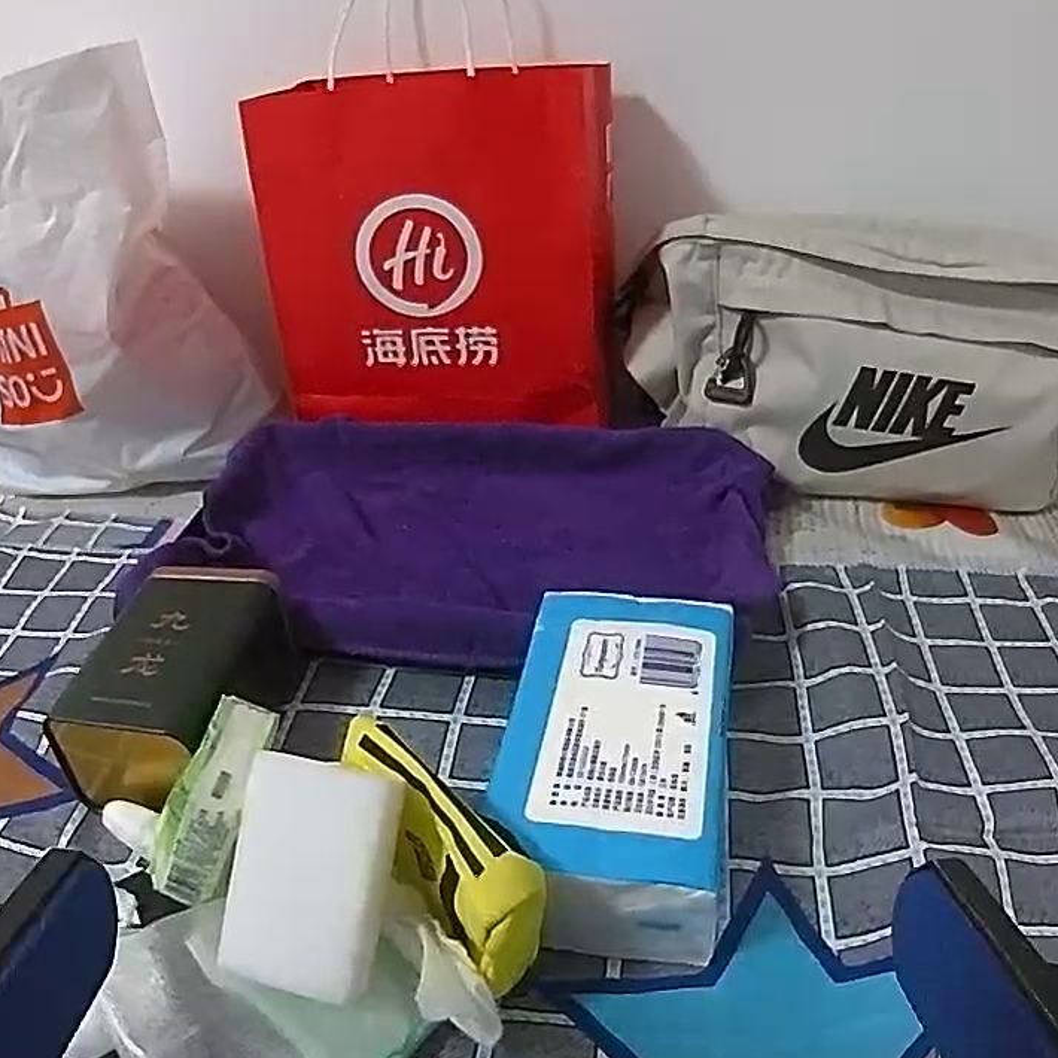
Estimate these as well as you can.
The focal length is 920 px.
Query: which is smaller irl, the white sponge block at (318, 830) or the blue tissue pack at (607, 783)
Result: the white sponge block
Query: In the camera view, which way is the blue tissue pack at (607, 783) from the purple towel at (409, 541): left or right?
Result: right
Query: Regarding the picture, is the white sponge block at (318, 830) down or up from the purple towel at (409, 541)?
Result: down
